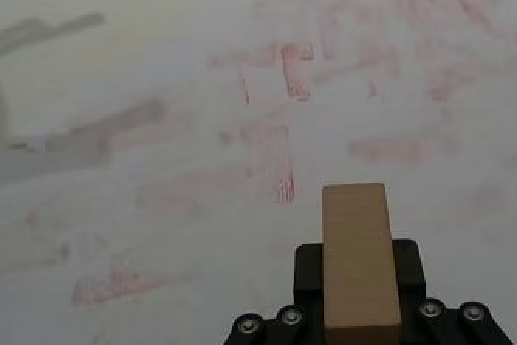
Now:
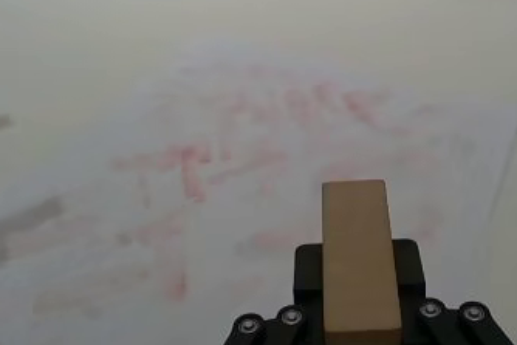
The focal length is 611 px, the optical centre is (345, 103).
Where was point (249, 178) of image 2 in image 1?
[356, 78]
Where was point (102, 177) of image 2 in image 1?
[199, 74]
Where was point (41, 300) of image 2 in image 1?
[142, 196]
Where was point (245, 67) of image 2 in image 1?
out of view
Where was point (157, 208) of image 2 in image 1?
[258, 106]
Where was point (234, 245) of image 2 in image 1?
[344, 146]
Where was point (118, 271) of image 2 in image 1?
[221, 169]
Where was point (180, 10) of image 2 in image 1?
out of view
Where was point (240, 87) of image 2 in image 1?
out of view
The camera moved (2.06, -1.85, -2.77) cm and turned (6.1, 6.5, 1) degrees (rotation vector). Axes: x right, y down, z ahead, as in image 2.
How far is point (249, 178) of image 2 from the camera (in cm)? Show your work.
Match in image 1: (356, 78)
Lens distortion: small
Corrected for the turn = (356, 78) rotated by (-6.1, -6.5, -1) degrees = (287, 144)
Shift in x = 287 - 249 = 38 px
Pixels from centre = 287 - 345 = -58 px
Depth = (focal length * move right - pixels from centre * move ahead) / shift = (611 * 2.06 - (-58) * (-2.77)) / 38 = (1258.66 - 160.66) / 38 = 1098 / 38 = 28.9 cm
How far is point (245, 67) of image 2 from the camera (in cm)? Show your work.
Match in image 1: out of view, so can't triangulate
Depth by eye: about 37.3 cm
